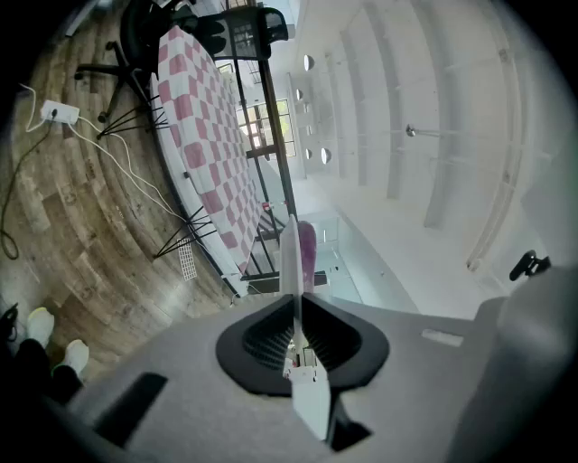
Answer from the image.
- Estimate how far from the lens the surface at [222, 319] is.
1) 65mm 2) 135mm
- 1
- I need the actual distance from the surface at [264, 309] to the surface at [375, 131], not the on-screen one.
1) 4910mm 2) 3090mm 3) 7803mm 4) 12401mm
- 1
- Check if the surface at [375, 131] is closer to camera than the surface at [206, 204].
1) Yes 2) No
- 2
